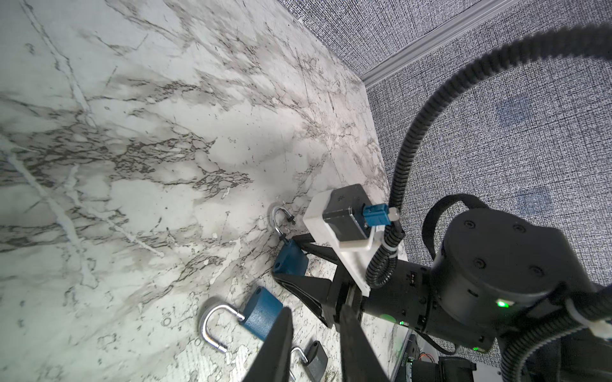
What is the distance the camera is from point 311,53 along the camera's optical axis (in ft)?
1.513

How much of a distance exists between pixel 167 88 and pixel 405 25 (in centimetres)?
66.9

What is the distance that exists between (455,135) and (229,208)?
69.8 cm

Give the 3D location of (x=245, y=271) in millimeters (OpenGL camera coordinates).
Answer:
(-73, -73, -223)

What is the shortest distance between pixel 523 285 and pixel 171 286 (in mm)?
235

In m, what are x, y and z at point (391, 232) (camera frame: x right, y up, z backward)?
(0.055, -0.025, -0.155)

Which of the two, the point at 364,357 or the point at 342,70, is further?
the point at 342,70

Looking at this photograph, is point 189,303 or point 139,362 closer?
point 139,362

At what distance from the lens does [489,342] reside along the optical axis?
0.557 feet

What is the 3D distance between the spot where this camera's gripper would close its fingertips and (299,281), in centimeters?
13.1

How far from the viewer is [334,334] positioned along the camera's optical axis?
0.308 metres

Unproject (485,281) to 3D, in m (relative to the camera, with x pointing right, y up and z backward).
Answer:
(0.097, -0.046, -0.122)

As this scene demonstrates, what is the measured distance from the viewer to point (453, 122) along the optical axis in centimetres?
65.6

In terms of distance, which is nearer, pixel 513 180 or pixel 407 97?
pixel 513 180

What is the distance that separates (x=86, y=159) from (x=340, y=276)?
0.210m

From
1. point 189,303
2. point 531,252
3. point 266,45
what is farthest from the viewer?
point 266,45

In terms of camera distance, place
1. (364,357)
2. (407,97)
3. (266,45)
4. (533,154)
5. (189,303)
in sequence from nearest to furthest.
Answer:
(364,357)
(189,303)
(266,45)
(533,154)
(407,97)

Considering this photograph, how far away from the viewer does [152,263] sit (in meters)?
0.162

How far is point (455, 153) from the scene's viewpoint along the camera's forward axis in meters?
0.658

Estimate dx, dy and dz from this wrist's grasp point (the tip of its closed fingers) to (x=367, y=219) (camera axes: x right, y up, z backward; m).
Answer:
(0.039, 0.035, -0.062)

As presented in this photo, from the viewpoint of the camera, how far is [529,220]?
1.886ft

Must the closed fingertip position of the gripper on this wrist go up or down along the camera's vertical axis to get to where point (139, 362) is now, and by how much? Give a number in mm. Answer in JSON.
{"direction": "down", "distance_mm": 55}

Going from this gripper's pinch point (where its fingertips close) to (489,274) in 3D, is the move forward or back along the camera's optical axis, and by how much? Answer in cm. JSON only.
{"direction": "forward", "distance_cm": 2.9}

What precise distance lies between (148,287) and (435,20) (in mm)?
849

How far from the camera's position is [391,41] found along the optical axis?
64.5 cm

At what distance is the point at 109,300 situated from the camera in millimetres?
140

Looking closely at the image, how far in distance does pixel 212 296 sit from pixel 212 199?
8.4 centimetres
